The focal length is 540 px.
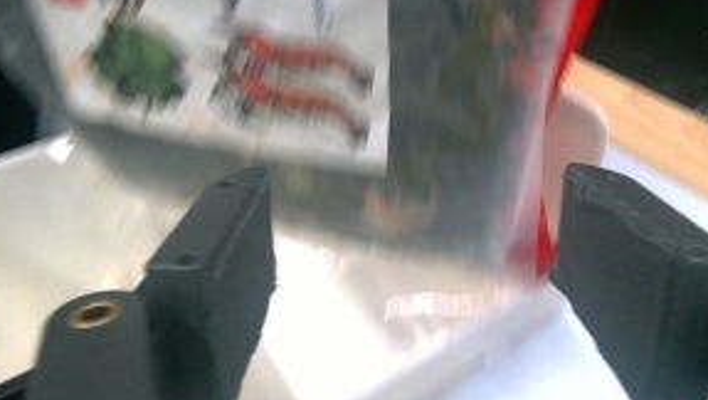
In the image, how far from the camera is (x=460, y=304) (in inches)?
10.01

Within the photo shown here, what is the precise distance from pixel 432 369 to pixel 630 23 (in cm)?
146.1

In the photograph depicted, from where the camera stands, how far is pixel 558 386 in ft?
0.724

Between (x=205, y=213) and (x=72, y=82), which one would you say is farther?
(x=72, y=82)

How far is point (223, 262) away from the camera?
2.80 inches

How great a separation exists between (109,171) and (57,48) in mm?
49

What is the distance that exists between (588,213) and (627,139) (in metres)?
0.313

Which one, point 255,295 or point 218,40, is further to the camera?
point 218,40

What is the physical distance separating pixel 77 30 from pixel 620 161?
0.293 m

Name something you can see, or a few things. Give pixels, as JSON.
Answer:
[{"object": "bag", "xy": [344, 18]}]

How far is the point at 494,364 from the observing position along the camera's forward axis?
9.06 inches

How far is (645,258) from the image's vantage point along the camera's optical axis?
0.073 m

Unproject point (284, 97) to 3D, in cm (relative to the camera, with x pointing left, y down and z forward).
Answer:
(1.7, -2.6, 13.5)

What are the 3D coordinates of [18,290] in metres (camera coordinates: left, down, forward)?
(0.141, 0.038, 0.232)

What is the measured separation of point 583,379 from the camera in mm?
222

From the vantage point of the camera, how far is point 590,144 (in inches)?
8.72

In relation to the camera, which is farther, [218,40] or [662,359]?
[218,40]

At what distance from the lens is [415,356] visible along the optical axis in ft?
0.612
